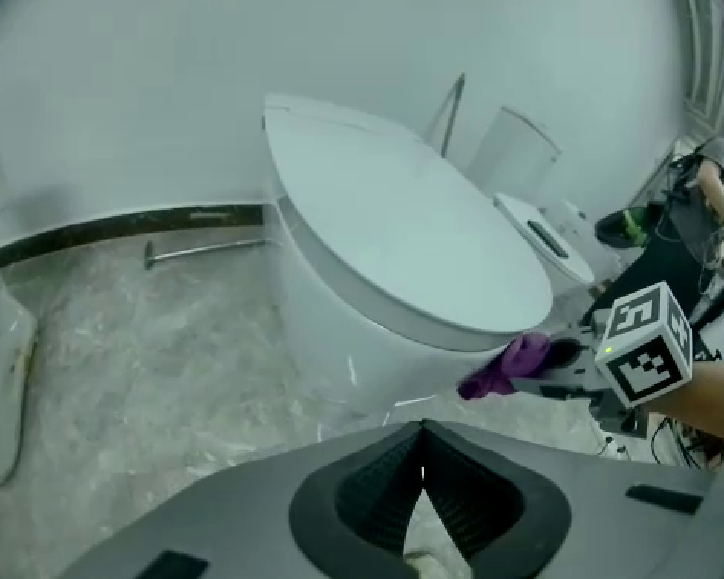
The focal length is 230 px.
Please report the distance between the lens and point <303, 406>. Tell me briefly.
The distance between the lens and point <303, 406> is 56.1 cm.

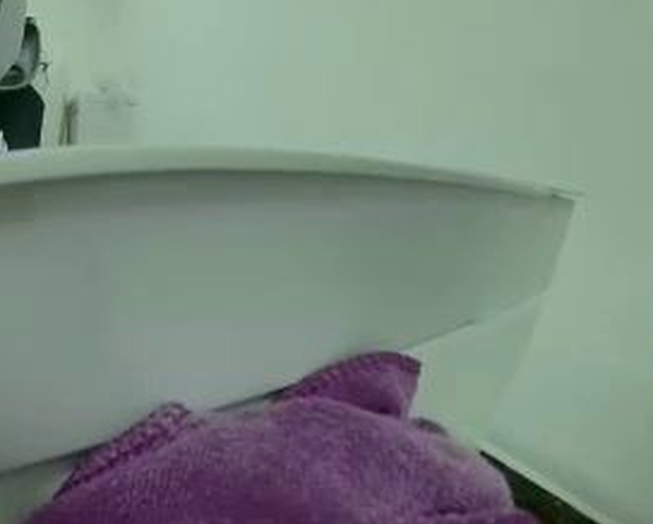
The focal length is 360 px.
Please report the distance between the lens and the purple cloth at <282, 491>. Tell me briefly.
The distance between the lens and the purple cloth at <282, 491> is 6.8 cm.

